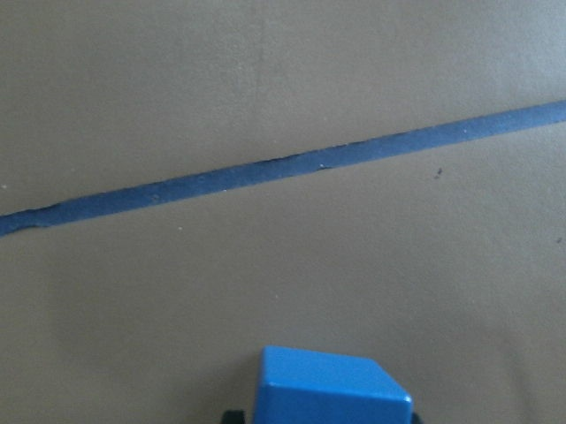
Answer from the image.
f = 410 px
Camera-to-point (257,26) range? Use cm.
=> 19.2 cm
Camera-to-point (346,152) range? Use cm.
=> 18.9 cm
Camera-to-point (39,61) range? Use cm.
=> 18.4 cm
